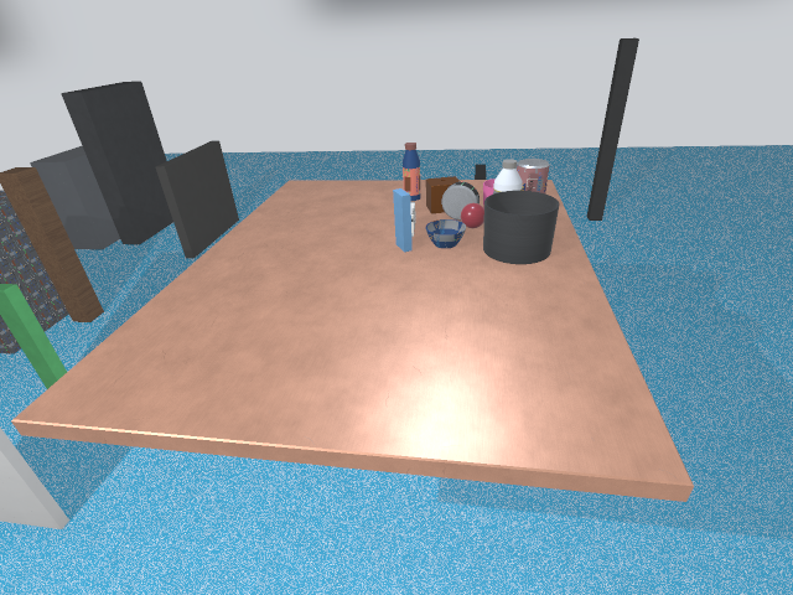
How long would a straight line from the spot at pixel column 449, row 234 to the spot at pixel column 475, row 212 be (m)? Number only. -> 0.121
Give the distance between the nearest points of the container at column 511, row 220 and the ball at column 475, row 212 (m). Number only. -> 0.046
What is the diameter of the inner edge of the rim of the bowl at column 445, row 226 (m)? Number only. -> 0.078
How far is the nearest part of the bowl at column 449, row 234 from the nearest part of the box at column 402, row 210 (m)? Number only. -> 0.035
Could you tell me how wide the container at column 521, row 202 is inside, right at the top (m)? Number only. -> 0.135
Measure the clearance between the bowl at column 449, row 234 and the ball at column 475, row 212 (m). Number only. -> 0.038
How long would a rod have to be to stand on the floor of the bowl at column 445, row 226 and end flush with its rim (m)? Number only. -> 0.037
